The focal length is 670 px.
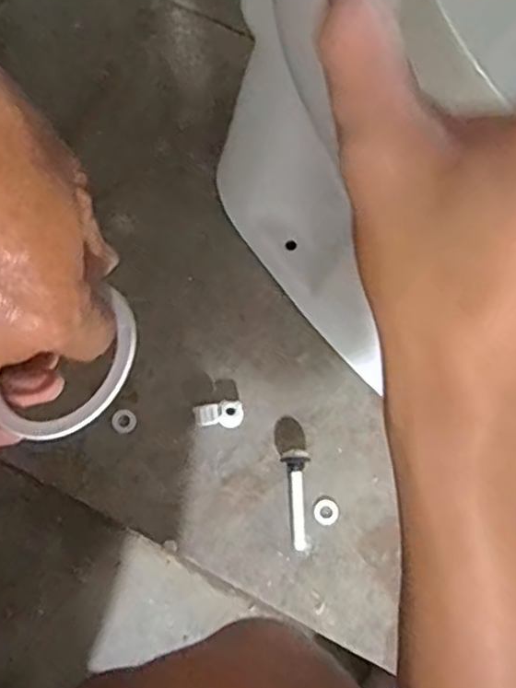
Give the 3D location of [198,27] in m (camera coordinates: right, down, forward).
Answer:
(-0.063, -0.325, 0.731)

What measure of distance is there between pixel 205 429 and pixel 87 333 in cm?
35.6

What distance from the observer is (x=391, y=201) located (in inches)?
6.79

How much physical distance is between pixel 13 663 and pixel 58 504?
5.94 inches

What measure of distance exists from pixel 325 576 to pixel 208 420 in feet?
0.541

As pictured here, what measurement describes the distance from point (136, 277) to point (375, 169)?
0.485m

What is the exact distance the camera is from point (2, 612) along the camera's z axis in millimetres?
600

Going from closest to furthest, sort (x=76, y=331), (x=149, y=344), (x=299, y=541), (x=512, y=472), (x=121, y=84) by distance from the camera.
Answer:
(x=512, y=472), (x=76, y=331), (x=299, y=541), (x=149, y=344), (x=121, y=84)

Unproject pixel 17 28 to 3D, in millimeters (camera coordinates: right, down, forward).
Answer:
(-237, -309, 686)

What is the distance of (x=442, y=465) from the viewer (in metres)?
0.203

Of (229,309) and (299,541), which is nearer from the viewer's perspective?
(299,541)

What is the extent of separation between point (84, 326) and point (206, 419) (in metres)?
0.351

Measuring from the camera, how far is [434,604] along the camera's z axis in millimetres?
224

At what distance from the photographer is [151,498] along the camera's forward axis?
563 mm

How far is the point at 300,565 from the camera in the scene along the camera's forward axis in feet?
1.811

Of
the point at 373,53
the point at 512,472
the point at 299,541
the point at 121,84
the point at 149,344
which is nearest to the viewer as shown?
the point at 373,53

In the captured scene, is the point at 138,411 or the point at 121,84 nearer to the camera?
the point at 138,411

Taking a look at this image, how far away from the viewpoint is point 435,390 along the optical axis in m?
0.191

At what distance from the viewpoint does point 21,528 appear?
625 mm

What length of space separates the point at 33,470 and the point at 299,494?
0.753 feet

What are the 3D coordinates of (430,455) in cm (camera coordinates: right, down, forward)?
(5.2, 3.4, 20.2)

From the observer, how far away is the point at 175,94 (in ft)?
2.309

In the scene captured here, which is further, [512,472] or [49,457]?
[49,457]
